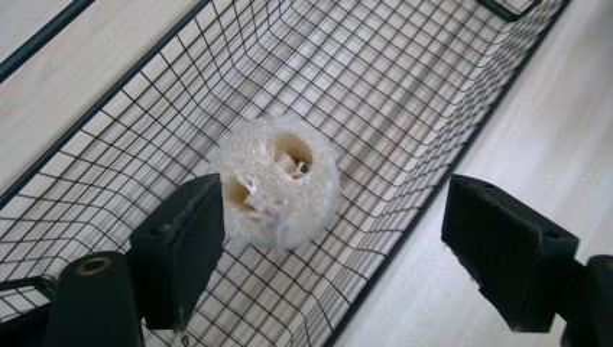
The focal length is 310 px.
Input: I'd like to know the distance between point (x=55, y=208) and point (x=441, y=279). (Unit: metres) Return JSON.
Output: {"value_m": 0.263}
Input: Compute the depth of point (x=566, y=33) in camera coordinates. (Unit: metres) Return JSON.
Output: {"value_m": 0.255}
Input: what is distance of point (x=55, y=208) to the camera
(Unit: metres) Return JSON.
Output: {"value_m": 0.206}
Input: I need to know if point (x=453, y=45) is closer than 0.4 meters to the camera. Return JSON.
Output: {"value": true}
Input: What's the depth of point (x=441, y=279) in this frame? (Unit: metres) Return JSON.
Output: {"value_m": 0.213}
